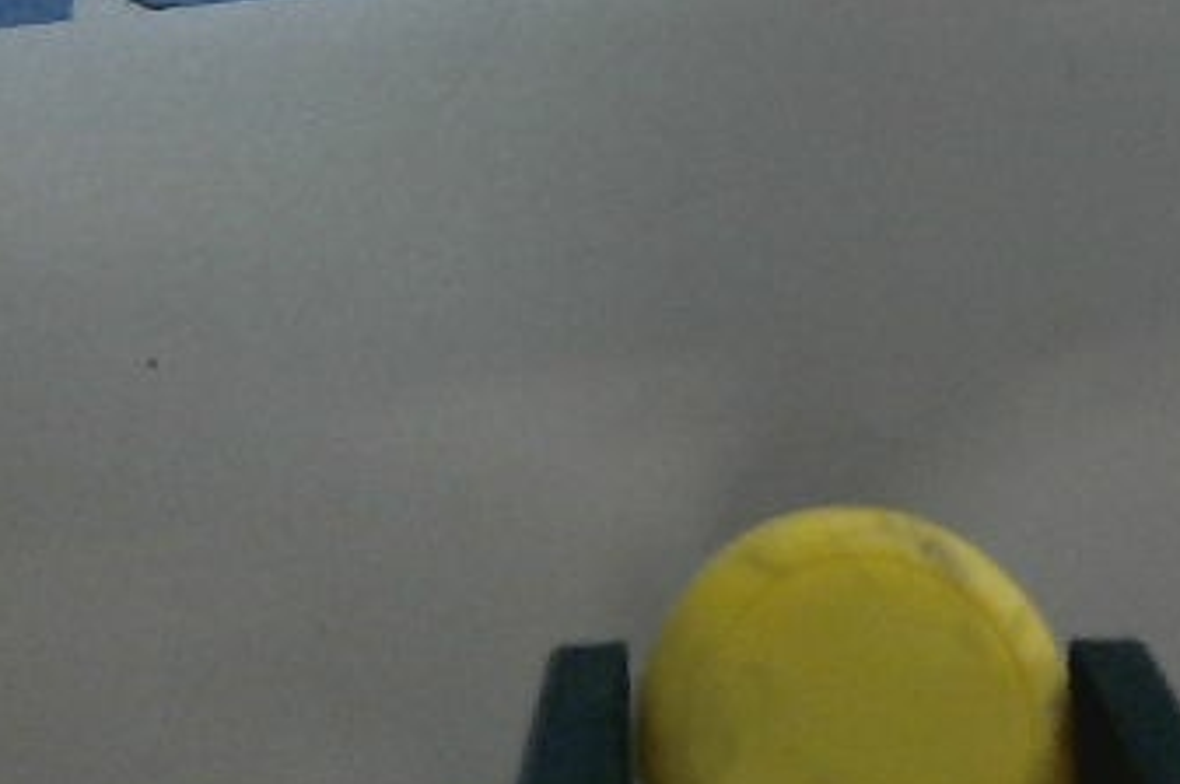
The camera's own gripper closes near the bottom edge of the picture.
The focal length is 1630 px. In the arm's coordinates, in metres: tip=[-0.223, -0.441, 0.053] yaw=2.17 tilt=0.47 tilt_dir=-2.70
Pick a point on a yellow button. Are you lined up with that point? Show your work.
Yellow button: at (852, 691)
Where the gripper would land: (845, 747)
Error right in the picture ≈ -0.002 m
Error up in the picture ≈ 0.005 m
Picture right, in the arm's axes = (cos(yaw), sin(yaw)) = (cos(2.17), sin(2.17)) = (-0.564, 0.826)
Picture up, in the arm's axes = (-sin(yaw), cos(yaw)) = (-0.826, -0.564)
Move = error right · picture right + error up · picture up = -0.002 · (-0.564, 0.826) + 0.005 · (-0.826, -0.564) = (-0.003, -0.004) m
New position = tip + move = (-0.223, -0.441) + (-0.003, -0.004) = (-0.226, -0.445) m
Distance to move = √((-0.003)² + (-0.004)²) = 0.005 m
Lined up (within 0.02 m)? 0.005 < 0.02, so yes
